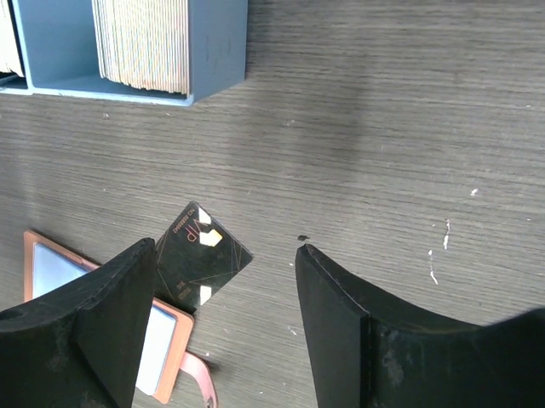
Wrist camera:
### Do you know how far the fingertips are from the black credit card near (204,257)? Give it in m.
Approx. 0.101 meters.

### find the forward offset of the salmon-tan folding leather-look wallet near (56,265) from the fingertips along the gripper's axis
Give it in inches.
Approx. 2.7 inches.

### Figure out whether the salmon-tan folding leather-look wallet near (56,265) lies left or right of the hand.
Left.

